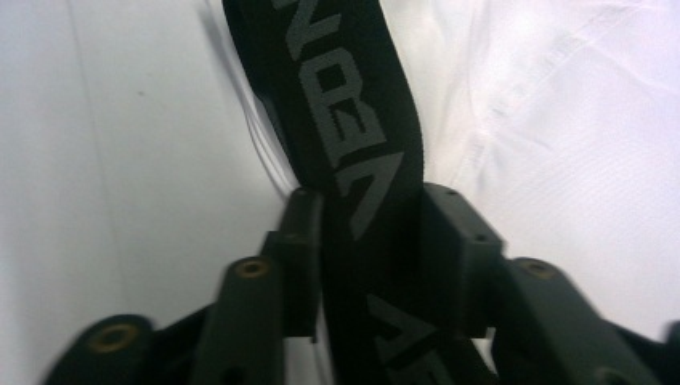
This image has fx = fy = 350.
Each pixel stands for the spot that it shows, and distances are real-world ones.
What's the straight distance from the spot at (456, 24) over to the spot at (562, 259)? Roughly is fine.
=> 9 centimeters
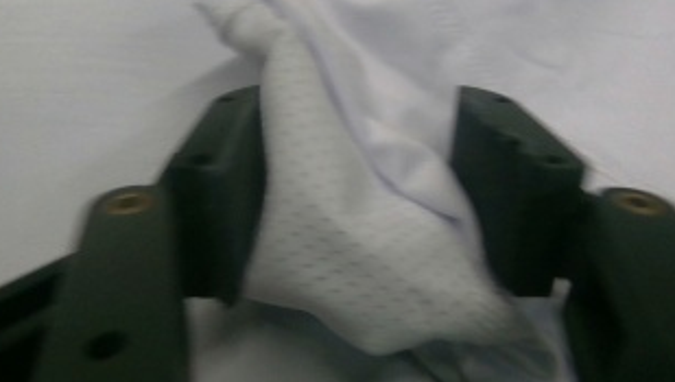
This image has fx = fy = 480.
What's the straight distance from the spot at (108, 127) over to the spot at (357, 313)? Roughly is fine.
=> 7 centimeters
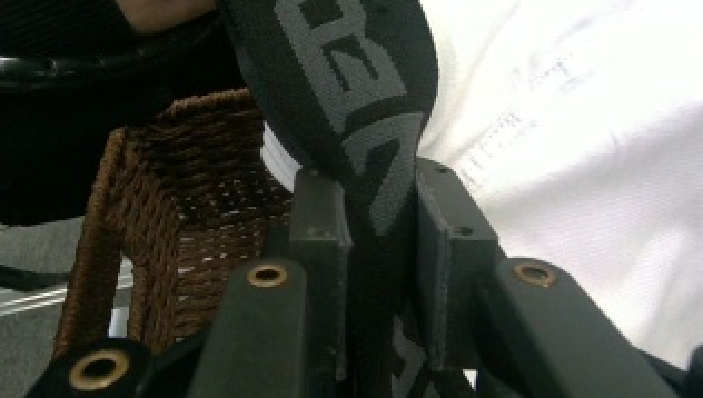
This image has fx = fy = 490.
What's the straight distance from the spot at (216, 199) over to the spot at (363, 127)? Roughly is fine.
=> 30 centimeters
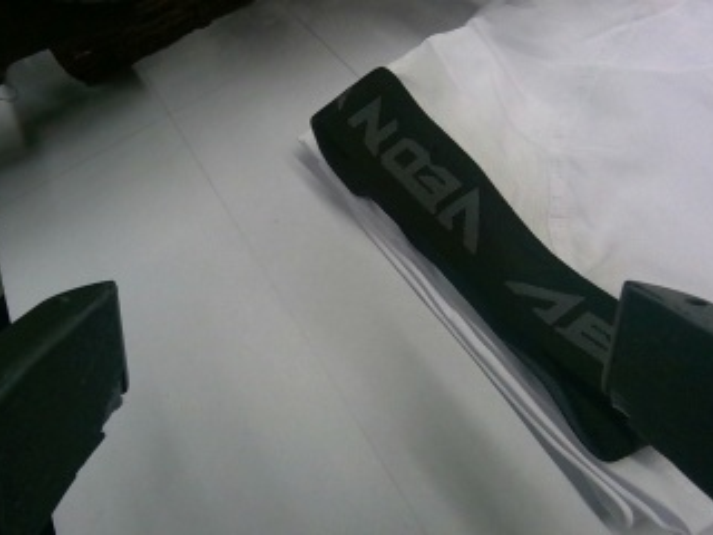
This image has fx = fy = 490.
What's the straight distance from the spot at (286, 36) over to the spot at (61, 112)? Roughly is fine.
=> 14 centimeters
